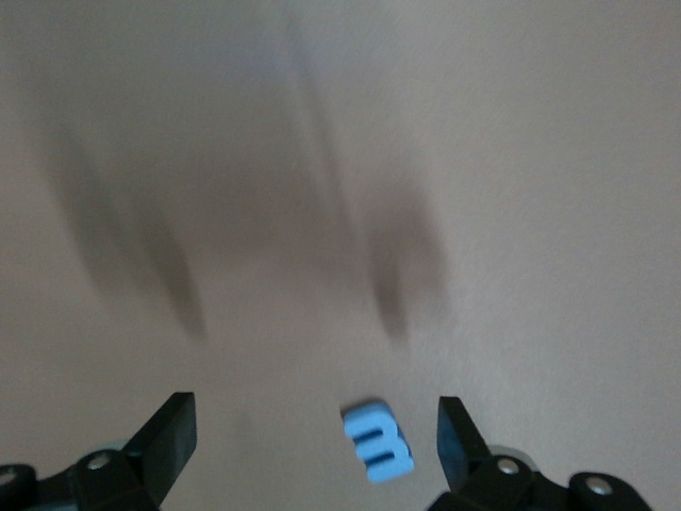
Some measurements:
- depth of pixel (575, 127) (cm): 16.6
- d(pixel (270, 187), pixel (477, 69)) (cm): 9.6
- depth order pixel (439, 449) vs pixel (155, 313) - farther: pixel (155, 313)
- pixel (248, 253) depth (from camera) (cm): 18.3
